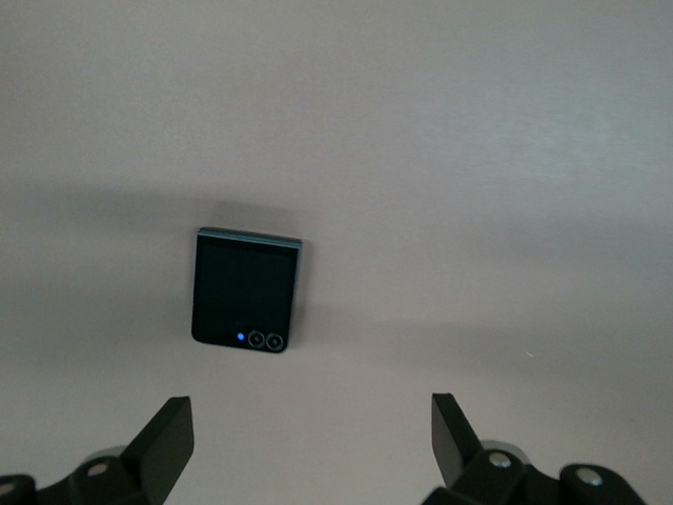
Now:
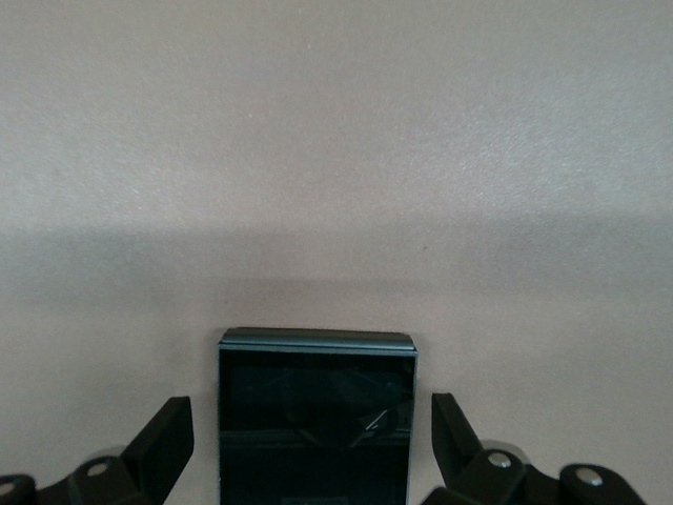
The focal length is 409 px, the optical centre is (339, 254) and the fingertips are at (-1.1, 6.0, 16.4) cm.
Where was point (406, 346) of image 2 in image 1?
[296, 243]
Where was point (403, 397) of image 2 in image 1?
[291, 271]
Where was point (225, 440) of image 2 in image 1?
[197, 288]
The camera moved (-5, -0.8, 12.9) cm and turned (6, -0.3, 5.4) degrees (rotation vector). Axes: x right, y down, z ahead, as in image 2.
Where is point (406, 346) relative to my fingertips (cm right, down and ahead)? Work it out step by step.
In image 1: (296, 243)
Lens distortion: small
Without the rotation = (296, 243) rotated by (-6, 0.3, -5.4) degrees = (299, 290)
Shift in x = 299 - 406 = -107 px
Pixels from centre = 299 - 339 = -40 px
Depth = (focal length · move right - pixels from centre · move ahead) / shift = (409 · (-5) - (-40) · 12.9) / (-107) = (-2045 - (-516)) / (-107) = -1529 / (-107) = 14.3 cm
Right of the camera = (x - centre x) · depth / focal length = (406 - 339) · 14.3 / 409 = 2.3 cm
Down from the camera = (y - centre y) · depth / focal length = (346 - 254) · 14.3 / 409 = 3.2 cm
Offset = (right, down, depth) - fingertips = (2.3, 3.2, 14.3) - (-1.1, 6.0, 16.4) = (3.4, -2.8, -2.1) cm
Would the fingertips close on that exact spot? no
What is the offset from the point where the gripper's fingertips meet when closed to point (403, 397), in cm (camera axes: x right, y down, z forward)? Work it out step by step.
In image 1: (291, 271)
Lens distortion: small
Without the rotation = (291, 271) rotated by (-6, 0.3, -5.4) degrees = (297, 319)
Shift in x = 297 - 403 = -106 px
Pixels from centre = 297 - 339 = -42 px
Depth = (focal length · move right - pixels from centre · move ahead) / shift = (409 · (-5) - (-42) · 12.9) / (-106) = (-2045 - (-541.8)) / (-106) = -1503.2 / (-106) = 14.2 cm
Right of the camera = (x - centre x) · depth / focal length = (403 - 339) · 14.2 / 409 = 2.2 cm
Down from the camera = (y - centre y) · depth / focal length = (397 - 254) · 14.2 / 409 = 5.0 cm
Offset = (right, down, depth) - fingertips = (2.2, 5.0, 14.2) - (-1.1, 6.0, 16.4) = (3.3, -1.0, -2.2) cm
Would the fingertips close on that exact spot? maybe
